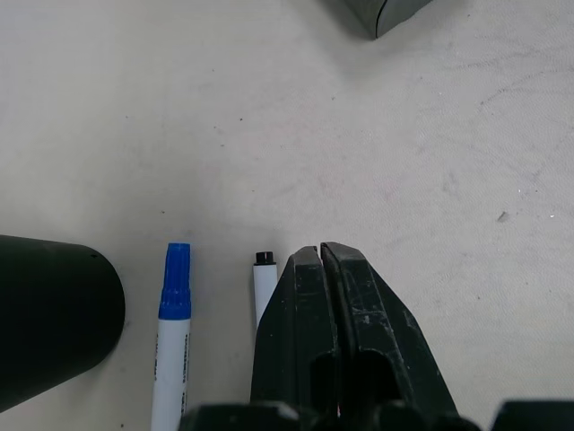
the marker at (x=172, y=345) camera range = 13.4 cm
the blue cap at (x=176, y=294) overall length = 2.9 cm
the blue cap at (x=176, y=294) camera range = 13.4 cm
